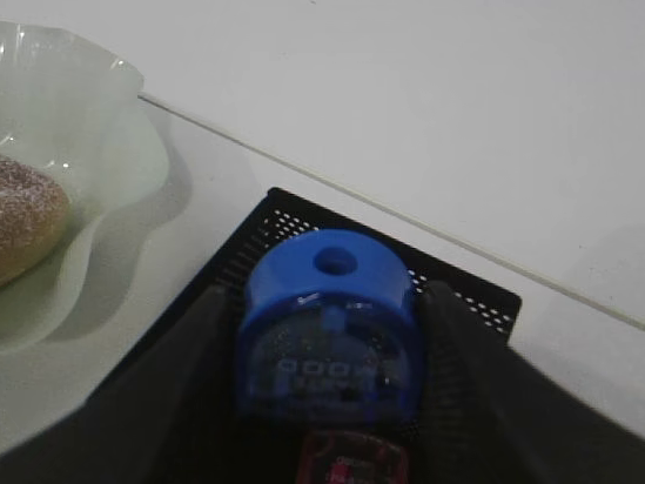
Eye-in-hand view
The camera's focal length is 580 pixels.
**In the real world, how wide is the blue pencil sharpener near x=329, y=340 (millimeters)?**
31

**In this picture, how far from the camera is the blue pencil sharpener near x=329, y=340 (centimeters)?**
10.0

